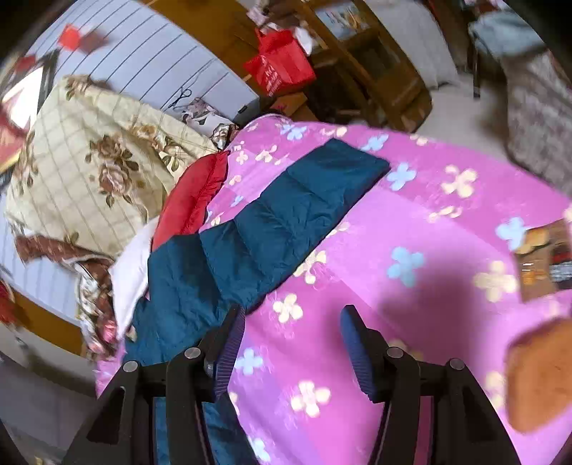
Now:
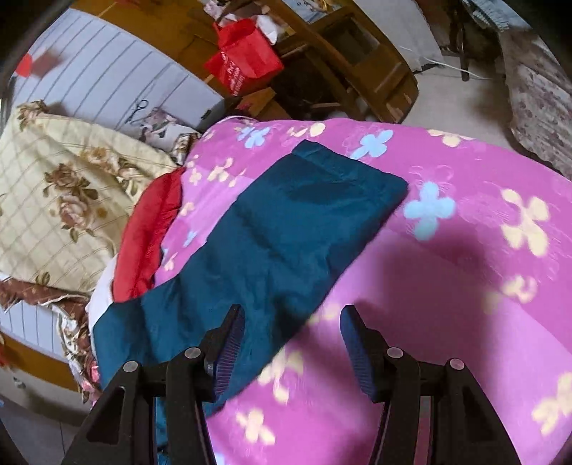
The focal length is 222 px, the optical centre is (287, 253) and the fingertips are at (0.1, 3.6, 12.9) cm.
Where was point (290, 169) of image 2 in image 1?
[323, 154]
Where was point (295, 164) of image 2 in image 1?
[327, 152]
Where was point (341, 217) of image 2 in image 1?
[352, 176]
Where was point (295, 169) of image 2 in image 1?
[326, 154]
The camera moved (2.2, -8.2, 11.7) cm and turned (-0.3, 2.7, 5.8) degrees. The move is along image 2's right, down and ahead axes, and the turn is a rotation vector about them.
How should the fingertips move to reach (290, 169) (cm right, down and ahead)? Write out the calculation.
Match in image 1: (323, 154)
Lens distortion: too large to triangulate
Depth by eye ≈ 21.7 cm
Right of the camera ≈ 0.3 cm
Down from the camera ≈ -8.7 cm
From the fingertips = (right, down, depth) - fingertips = (0.3, -8.7, 21.7) - (0.1, 3.6, 12.9) = (0.2, -12.3, 8.8) cm
Between the fingers? no
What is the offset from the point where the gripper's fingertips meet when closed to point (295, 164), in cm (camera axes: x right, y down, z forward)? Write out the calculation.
Match in image 1: (327, 152)
Lens distortion: too large to triangulate
Depth by eye ≈ 21.8 cm
Right of the camera ≈ 0.9 cm
Down from the camera ≈ -9.3 cm
From the fingertips = (right, down, depth) - fingertips = (0.9, -9.3, 21.8) - (0.1, 3.6, 12.9) = (0.8, -12.9, 8.9) cm
Between the fingers? no
